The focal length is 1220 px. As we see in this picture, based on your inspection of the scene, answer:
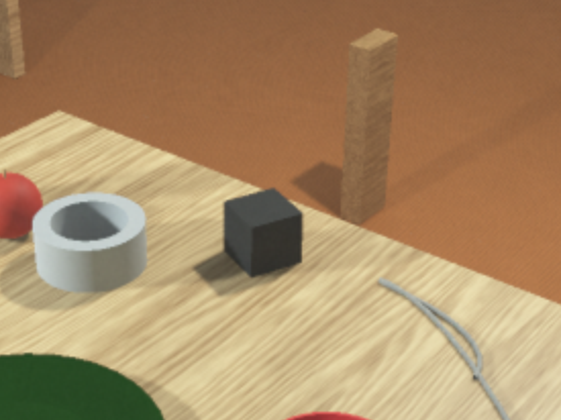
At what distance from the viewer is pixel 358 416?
968 mm

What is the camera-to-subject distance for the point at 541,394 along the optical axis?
41.04 inches

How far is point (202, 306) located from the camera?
1.144 metres

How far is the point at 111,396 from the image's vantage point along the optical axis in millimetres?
1009
